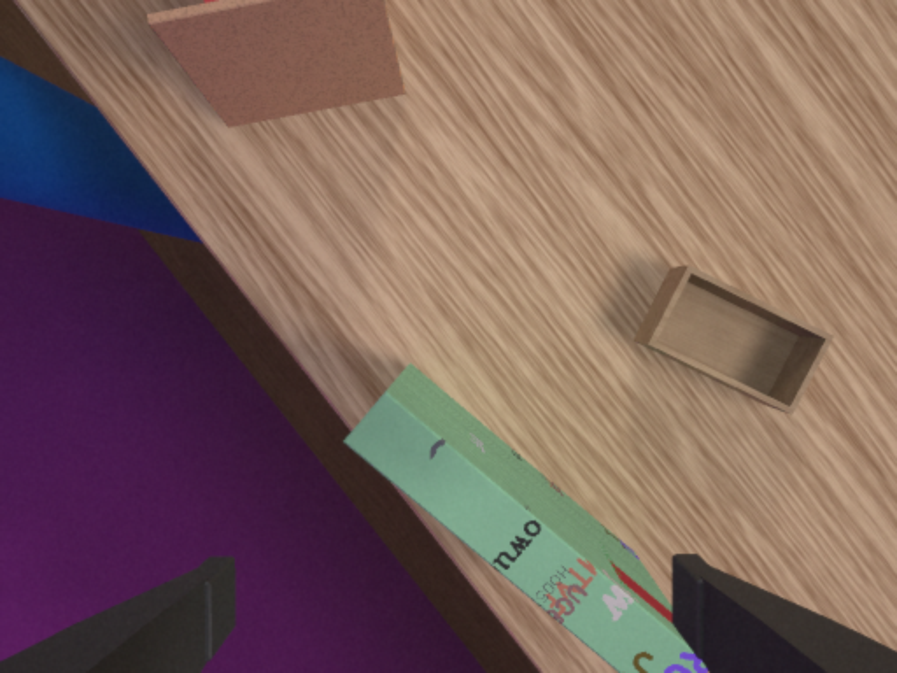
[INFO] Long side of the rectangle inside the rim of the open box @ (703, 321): 0.066 m
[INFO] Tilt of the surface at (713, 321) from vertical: 90°
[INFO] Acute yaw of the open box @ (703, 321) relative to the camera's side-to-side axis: 26°
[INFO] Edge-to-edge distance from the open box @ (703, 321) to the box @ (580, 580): 0.077 m
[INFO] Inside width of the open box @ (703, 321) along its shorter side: 0.034 m
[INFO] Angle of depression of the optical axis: 87°
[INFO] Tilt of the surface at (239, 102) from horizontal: 74°
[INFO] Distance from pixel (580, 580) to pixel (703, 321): 0.147 m
